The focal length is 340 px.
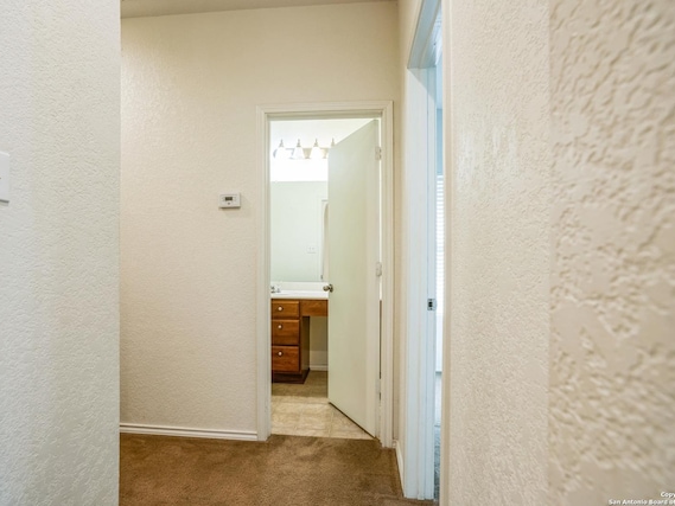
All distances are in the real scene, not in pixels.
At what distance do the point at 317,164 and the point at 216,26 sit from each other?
163 centimetres

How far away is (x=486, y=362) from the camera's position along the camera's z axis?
0.58 meters

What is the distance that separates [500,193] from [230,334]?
1.99 m

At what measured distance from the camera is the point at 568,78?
30 cm

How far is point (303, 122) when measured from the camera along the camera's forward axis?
10.0ft

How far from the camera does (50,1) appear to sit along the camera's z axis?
2.79 ft

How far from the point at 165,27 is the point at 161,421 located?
2578mm

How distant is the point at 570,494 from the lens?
29 cm

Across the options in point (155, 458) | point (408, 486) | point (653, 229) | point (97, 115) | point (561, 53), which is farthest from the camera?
point (155, 458)

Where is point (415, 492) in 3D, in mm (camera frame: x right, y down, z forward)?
(369, 1139, 1624)

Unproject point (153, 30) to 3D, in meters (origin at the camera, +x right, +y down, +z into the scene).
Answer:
(-1.21, -1.46, 2.21)

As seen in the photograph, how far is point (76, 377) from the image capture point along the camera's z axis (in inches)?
37.2

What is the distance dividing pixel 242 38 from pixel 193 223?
123 centimetres

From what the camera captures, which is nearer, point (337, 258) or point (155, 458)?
point (155, 458)

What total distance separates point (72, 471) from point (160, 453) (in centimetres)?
123

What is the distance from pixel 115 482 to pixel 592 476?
1.38 metres

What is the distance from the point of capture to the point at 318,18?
7.00 feet

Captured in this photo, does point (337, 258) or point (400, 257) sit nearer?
point (400, 257)

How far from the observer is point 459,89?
28.9 inches

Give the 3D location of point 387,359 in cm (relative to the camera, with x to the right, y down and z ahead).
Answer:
(30, 65, 207)

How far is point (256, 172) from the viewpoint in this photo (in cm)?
213

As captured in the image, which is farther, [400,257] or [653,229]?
[400,257]

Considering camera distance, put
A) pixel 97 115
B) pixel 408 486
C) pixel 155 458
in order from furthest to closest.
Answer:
pixel 155 458 > pixel 408 486 > pixel 97 115
